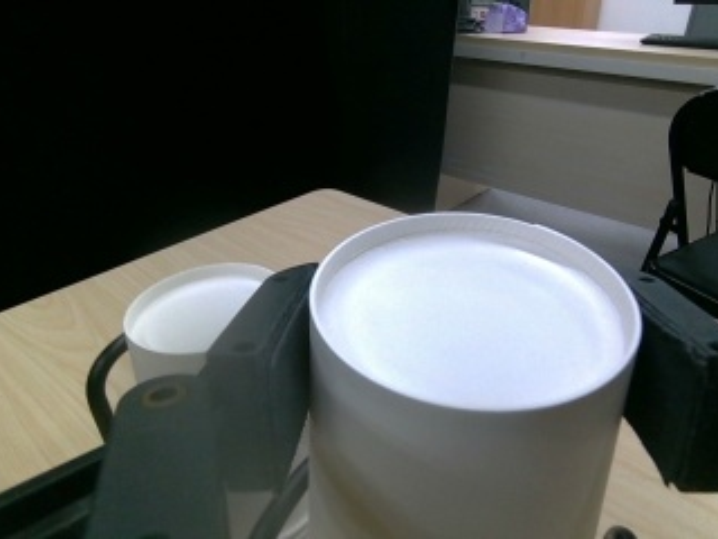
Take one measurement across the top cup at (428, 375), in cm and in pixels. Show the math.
Real size ≈ 5.0 cm
Endpoints: (309, 374), (628, 377)
Apparent size = √((628 - 309)² + (377 - 374)²) = 319 px
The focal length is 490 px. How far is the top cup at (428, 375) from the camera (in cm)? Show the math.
Distance from the camera = focal length × real size / apparent size = 490 × 5.0 / 319 = 7.7 cm
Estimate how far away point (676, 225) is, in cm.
102.5
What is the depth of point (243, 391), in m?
0.07
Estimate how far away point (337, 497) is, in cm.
8.2
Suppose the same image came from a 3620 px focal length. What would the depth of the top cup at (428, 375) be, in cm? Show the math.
Distance from the camera = focal length × real size / apparent size = 3620 × 5.0 / 319 = 56.7 cm
